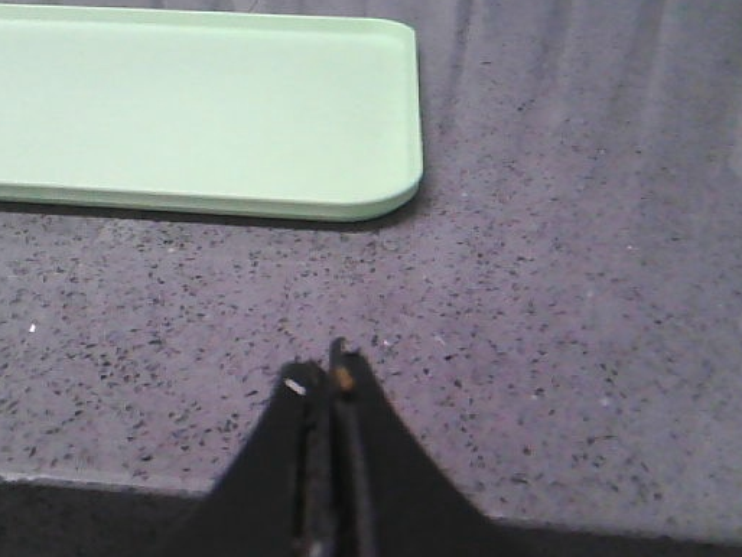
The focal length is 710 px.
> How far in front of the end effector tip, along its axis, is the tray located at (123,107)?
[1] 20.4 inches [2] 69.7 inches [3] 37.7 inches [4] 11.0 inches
4
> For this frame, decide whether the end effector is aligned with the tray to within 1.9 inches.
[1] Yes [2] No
2
